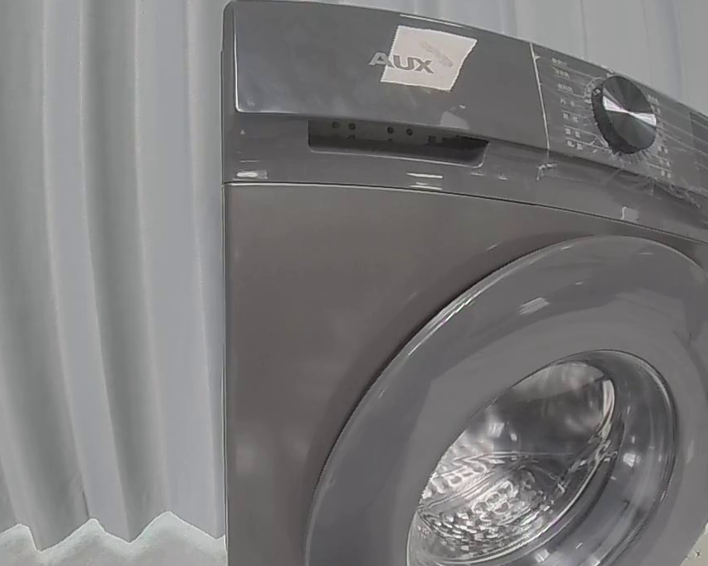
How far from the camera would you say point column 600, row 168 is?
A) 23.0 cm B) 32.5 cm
B
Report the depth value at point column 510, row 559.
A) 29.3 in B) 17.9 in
B
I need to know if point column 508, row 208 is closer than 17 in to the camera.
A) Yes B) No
A
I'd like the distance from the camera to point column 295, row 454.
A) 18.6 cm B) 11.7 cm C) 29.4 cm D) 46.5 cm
C
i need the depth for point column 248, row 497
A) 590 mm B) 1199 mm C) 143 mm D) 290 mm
D
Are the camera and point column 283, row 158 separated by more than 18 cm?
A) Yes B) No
A
